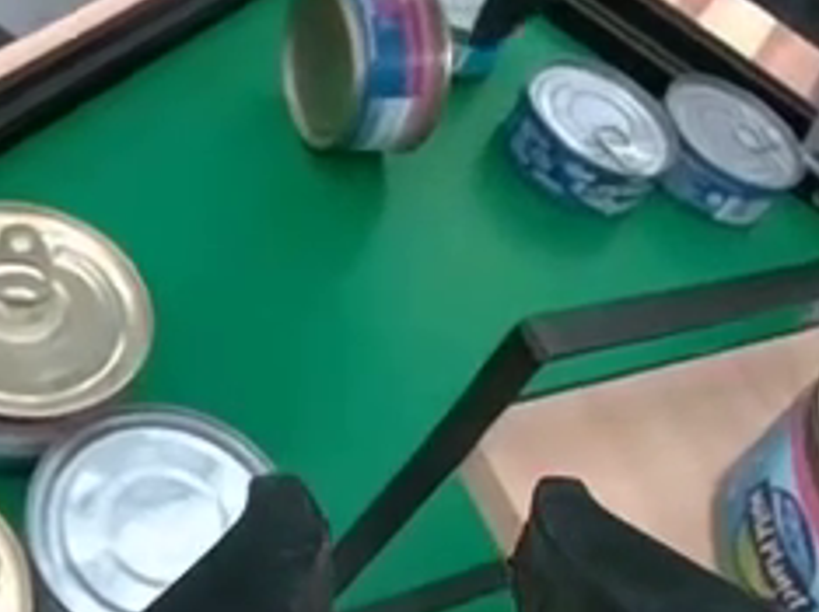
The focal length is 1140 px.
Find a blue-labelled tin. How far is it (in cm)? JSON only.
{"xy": [586, 127], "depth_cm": 58.1}
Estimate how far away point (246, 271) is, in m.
0.476
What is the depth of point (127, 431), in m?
0.367
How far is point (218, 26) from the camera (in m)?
0.569
